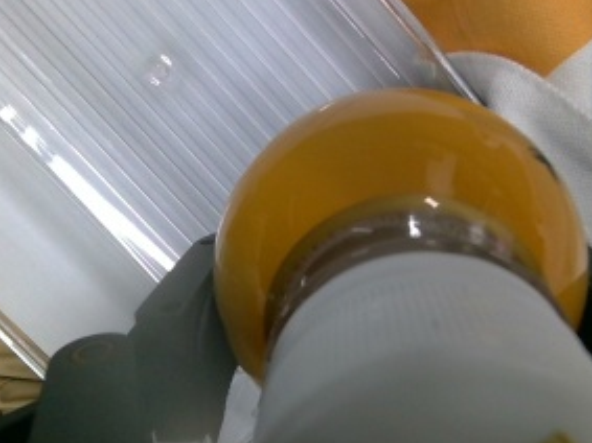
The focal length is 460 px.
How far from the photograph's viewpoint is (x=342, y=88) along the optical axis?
19.2cm

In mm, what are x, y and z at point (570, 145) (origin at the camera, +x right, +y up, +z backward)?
(62, 18, -98)

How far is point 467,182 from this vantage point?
0.07 m

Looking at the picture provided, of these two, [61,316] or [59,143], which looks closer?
[59,143]

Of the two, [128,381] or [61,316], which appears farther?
[61,316]

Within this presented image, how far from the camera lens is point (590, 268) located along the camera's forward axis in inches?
3.27

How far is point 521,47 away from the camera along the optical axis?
4.16 inches

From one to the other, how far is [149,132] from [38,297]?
0.11m

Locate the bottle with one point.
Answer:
(402,210)

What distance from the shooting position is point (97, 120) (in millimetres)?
220

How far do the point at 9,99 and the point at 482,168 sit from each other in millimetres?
231

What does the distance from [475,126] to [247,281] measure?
4.7cm

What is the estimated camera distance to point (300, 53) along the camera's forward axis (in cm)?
19.3

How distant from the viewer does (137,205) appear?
8.87 inches

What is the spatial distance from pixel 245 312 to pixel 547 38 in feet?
0.30

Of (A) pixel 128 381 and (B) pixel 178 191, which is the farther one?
(B) pixel 178 191

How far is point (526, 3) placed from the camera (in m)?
0.10

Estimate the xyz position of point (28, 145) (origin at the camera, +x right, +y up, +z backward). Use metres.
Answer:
(-0.127, 0.036, -0.231)

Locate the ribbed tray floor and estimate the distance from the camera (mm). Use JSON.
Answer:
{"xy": [160, 107], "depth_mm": 212}
